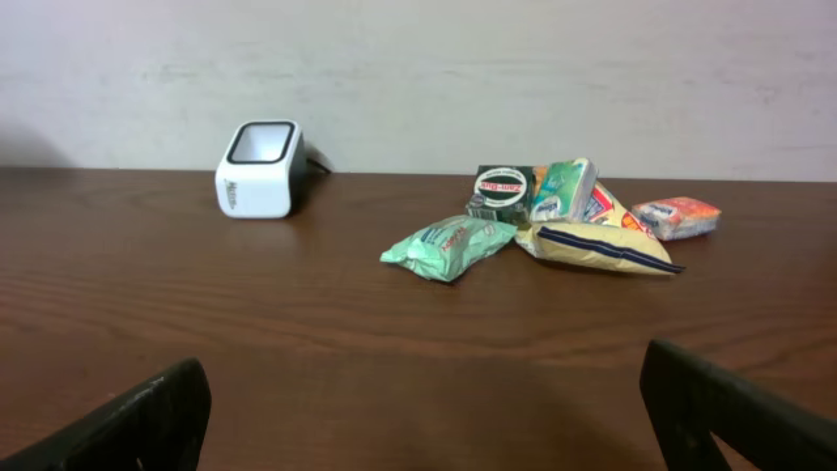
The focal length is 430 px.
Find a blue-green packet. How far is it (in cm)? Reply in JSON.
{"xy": [458, 241], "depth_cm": 40.3}
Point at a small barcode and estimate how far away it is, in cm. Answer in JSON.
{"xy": [487, 215], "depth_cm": 44.0}
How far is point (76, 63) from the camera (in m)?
0.590
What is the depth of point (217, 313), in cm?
36.9
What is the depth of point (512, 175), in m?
0.456
